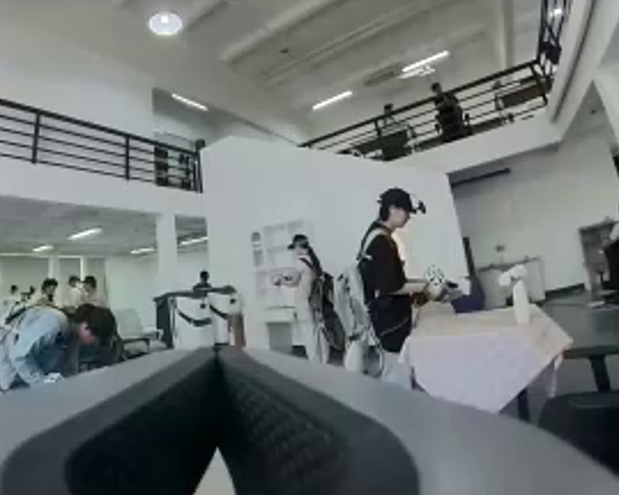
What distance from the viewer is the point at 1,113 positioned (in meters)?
2.95

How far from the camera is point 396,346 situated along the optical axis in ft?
6.34

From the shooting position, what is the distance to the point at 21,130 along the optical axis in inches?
125.90

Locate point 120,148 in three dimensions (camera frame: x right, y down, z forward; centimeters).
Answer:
(-292.3, -149.4, 464.3)

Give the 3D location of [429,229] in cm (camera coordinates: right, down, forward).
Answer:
(145.3, -19.5, 423.1)

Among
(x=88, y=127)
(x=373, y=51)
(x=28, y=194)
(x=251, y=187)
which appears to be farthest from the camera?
(x=373, y=51)

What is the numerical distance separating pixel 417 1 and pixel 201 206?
5.63 metres

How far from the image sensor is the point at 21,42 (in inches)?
122.63

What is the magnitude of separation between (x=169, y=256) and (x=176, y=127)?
2.92 metres

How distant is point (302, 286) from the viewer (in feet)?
13.43

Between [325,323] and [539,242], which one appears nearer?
[325,323]

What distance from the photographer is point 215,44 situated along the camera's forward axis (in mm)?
5921

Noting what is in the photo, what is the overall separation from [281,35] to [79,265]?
21.897ft

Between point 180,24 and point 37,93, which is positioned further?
point 180,24

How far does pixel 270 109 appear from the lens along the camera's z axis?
786.6 cm

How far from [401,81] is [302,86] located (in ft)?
7.71

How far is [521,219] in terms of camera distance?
5.54 meters

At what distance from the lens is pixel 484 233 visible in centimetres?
587.0

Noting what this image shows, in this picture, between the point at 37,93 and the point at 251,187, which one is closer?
the point at 37,93

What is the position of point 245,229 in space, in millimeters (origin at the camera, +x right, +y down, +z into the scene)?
(-1002, -276, 5353)

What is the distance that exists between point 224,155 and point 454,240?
3832 mm

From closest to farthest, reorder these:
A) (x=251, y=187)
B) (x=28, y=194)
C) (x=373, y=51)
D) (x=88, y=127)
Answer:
(x=28, y=194) → (x=88, y=127) → (x=251, y=187) → (x=373, y=51)

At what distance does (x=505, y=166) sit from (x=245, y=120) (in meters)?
5.21
